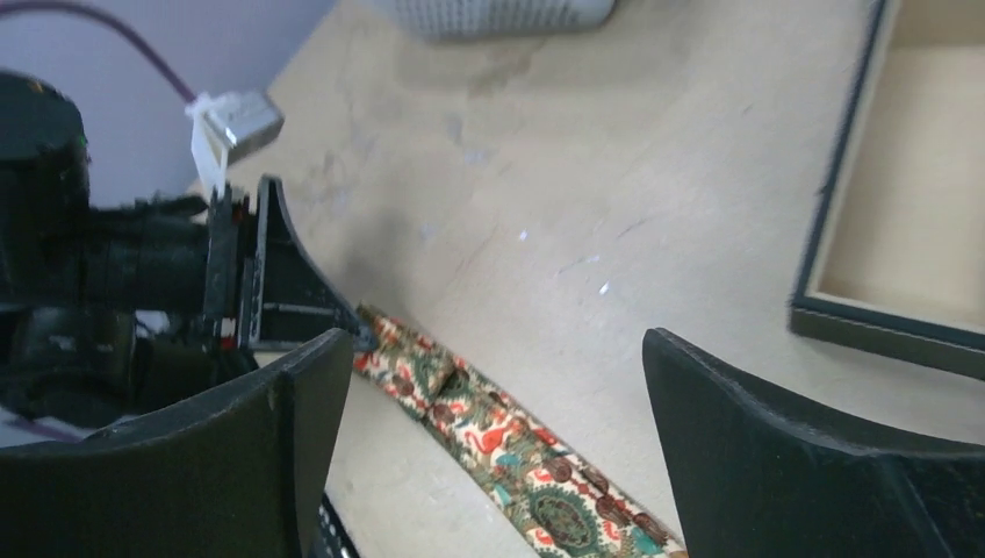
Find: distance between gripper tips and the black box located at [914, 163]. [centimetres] 23.8 centimetres
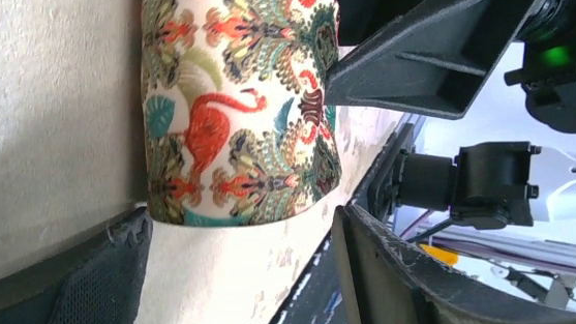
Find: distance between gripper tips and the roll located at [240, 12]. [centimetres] 6.5 centimetres
